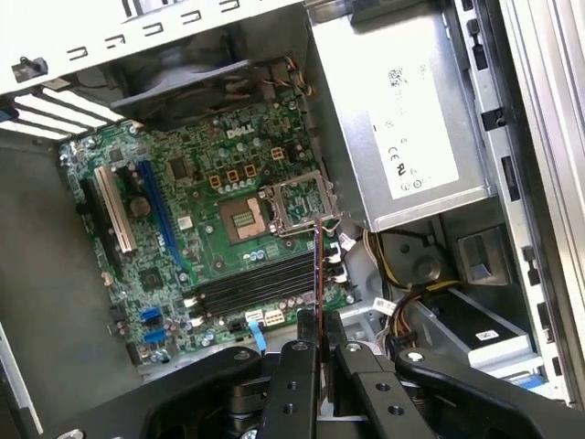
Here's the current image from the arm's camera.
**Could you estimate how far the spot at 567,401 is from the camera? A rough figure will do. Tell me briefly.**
The depth is 23 cm.

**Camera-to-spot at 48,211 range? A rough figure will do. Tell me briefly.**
Maybe 33 cm.

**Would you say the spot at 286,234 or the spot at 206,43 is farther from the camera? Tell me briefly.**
The spot at 286,234 is the farther one.

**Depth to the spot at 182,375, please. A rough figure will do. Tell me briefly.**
Looks like 10 cm.

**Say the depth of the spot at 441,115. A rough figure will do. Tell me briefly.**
Roughly 22 cm from the viewpoint.

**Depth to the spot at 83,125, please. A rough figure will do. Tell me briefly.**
Its depth is about 34 cm.

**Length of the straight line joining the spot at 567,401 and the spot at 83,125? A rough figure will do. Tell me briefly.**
They're about 44 cm apart.

